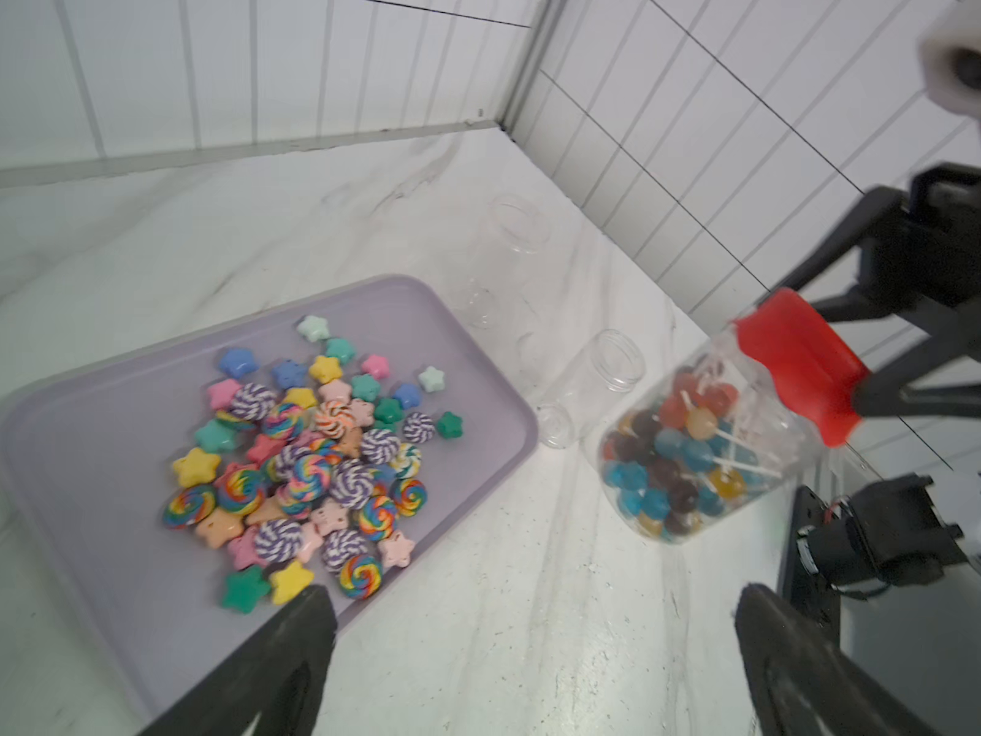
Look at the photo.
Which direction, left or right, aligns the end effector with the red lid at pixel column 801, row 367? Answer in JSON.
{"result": "right"}
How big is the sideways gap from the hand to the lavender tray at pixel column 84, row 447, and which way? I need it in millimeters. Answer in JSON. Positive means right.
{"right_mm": -257}
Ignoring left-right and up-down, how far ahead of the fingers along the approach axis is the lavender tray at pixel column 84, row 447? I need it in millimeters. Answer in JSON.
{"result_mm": 133}
